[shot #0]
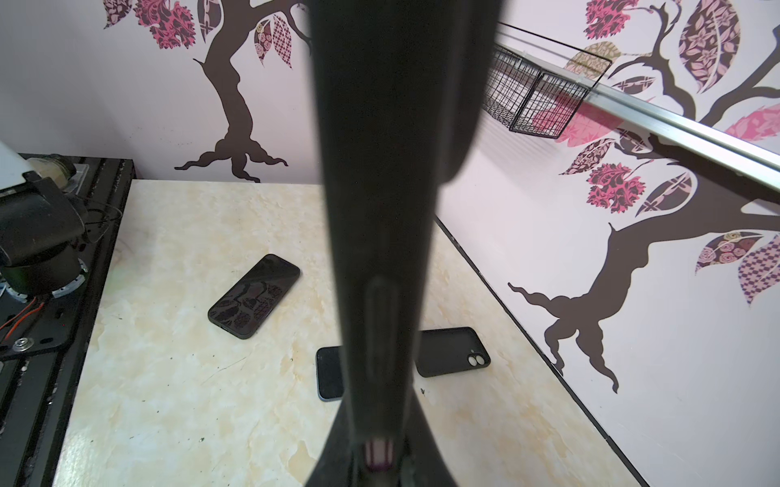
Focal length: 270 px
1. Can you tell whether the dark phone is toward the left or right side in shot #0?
Left.
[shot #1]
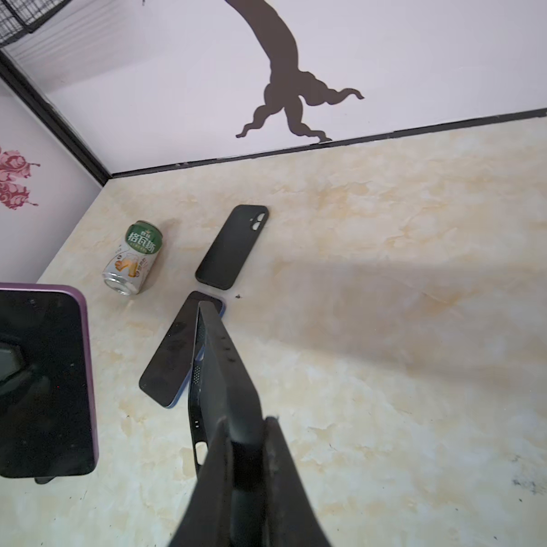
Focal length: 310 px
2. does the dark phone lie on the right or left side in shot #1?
Left.
